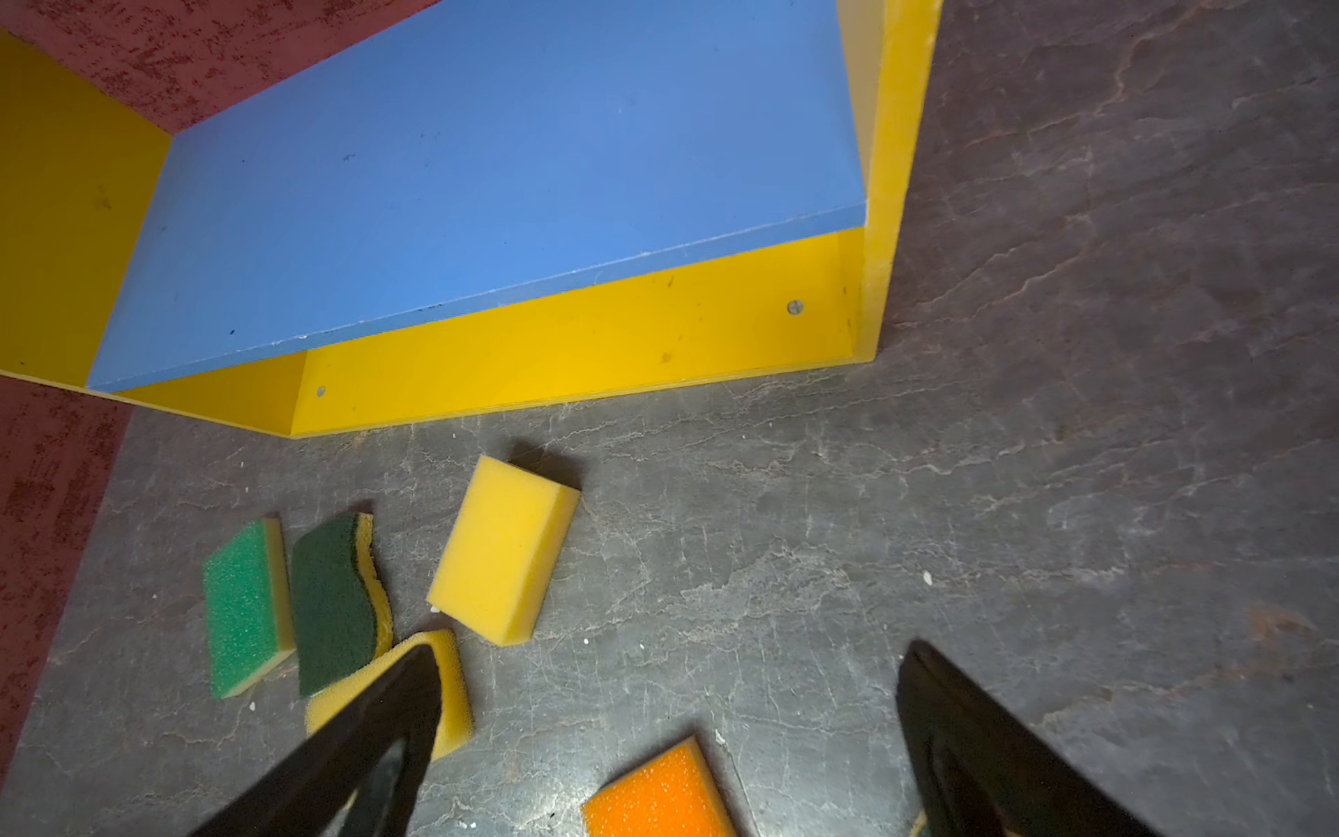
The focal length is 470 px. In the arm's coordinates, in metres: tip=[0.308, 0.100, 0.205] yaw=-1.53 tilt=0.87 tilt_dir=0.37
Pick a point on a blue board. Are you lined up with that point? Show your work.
Blue board: pixel (518, 152)
Going straight down, the gripper lands at: (784, 622)
Gap right in the image ≈ -0.090 m
Gap up in the image ≈ 0.199 m
Image right, in the arm's axes = (cos(yaw), sin(yaw)) = (cos(-1.53), sin(-1.53)) = (0.041, -0.999)
Image up, in the arm's axes = (-sin(yaw), cos(yaw)) = (0.999, 0.041)
Move = gap right × image right + gap up × image up = -0.090 × (0.041, -0.999) + 0.199 × (0.999, 0.041) = (0.195, 0.098) m
New position = tip + move = (0.308, 0.100) + (0.195, 0.098) = (0.503, 0.198) m
Distance to move = √(0.195² + 0.098²) = 0.218 m
Lined up (within 0.02 m)? 0.218 ≥ 0.02, so no
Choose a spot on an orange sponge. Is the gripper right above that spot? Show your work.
Orange sponge: pixel (662, 800)
Going straight down, the gripper lands at: (784, 622)
Gap right in the image ≈ -0.065 m
Gap up in the image ≈ -0.080 m
Image right, in the arm's axes = (cos(yaw), sin(yaw)) = (cos(-1.53), sin(-1.53)) = (0.041, -0.999)
Image up, in the arm's axes = (-sin(yaw), cos(yaw)) = (0.999, 0.041)
Move = gap right × image right + gap up × image up = -0.065 × (0.041, -0.999) + (-0.080) × (0.999, 0.041) = (-0.083, 0.062) m
New position = tip + move = (0.308, 0.100) + (-0.083, 0.062) = (0.225, 0.162) m
Distance to move = √((-0.083)² + 0.062²) = 0.104 m
Lined up (within 0.02 m)? 0.104 ≥ 0.02, so no
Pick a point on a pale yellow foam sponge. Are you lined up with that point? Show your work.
Pale yellow foam sponge: pixel (490, 585)
Going straight down, the gripper lands at: (784, 622)
Gap right in the image ≈ -0.177 m
Gap up in the image ≈ 0.017 m
Image right, in the arm's axes = (cos(yaw), sin(yaw)) = (cos(-1.53), sin(-1.53)) = (0.041, -0.999)
Image up, in the arm's axes = (-sin(yaw), cos(yaw)) = (0.999, 0.041)
Move = gap right × image right + gap up × image up = -0.177 × (0.041, -0.999) + 0.017 × (0.999, 0.041) = (0.010, 0.178) m
New position = tip + move = (0.308, 0.100) + (0.010, 0.178) = (0.318, 0.278) m
Distance to move = √(0.010² + 0.178²) = 0.178 m
Lined up (within 0.02 m)? 0.178 ≥ 0.02, so no
